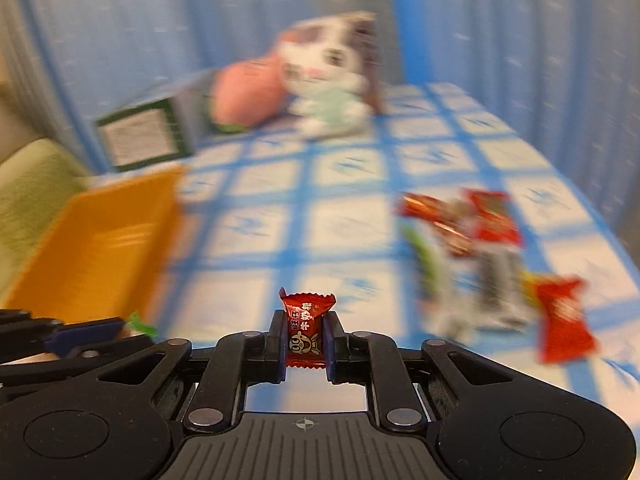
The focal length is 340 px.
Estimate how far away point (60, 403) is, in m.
0.05
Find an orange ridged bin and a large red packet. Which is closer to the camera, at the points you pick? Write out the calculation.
Orange ridged bin: pixel (97, 261), depth: about 41.3 cm
Large red packet: pixel (306, 310), depth: about 13.6 cm
Comparison: 13.6 < 41.3
Closer: large red packet
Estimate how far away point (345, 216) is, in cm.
37.3
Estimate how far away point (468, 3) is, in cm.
54.3
